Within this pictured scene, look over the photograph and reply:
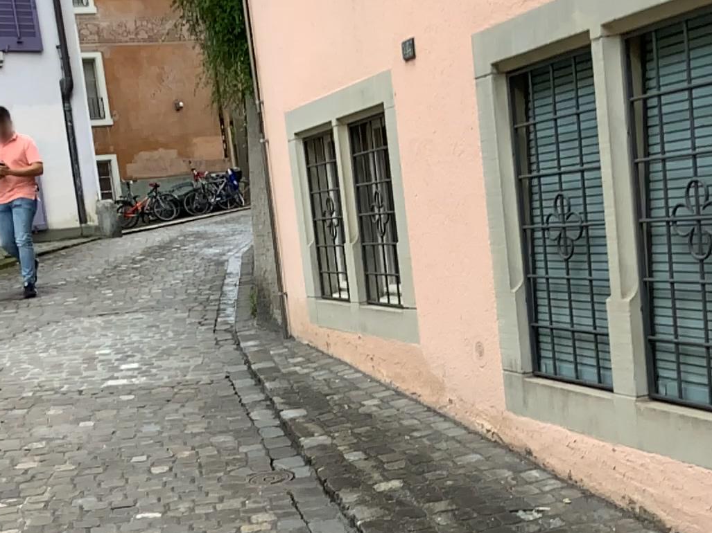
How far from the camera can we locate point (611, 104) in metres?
3.31

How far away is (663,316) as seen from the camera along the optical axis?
10.7 feet

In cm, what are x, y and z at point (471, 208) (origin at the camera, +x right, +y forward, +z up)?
(44, 421, 22)

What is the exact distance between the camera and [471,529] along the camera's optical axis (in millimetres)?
3342

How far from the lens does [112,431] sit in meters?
4.95

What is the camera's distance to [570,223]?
3.74m

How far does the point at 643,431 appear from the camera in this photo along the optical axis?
335cm

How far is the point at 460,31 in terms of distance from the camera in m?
4.13

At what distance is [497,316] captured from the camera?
4.11m

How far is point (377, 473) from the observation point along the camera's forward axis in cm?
396
